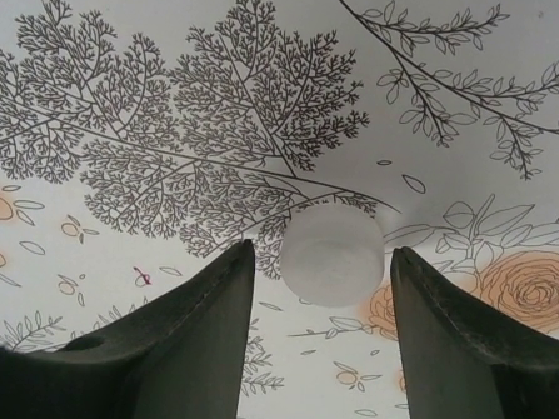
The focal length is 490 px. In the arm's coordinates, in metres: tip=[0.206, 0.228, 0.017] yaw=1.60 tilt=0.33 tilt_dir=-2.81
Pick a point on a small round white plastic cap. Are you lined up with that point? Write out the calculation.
Small round white plastic cap: at (332, 249)
Spot straight below the gripper: (321, 255)
Gap right in the picture ~ 0.003 m
Gap up in the picture ~ 0.006 m
Picture right, in the arm's axes = (cos(yaw), sin(yaw)) = (cos(1.60), sin(1.60)) = (-0.029, 1.000)
Picture up, in the arm's axes = (-sin(yaw), cos(yaw)) = (-1.000, -0.029)
Move = gap right * picture right + gap up * picture up = 0.003 * (-0.029, 1.000) + 0.006 * (-1.000, -0.029) = (-0.006, 0.003) m
Target = tip + move = (0.206, 0.228) + (-0.006, 0.003) = (0.200, 0.231) m
Length of the move = sqrt((-0.006)**2 + 0.003**2) = 0.007 m
Lined up (within 0.02 m)? 0.007 < 0.02, so yes
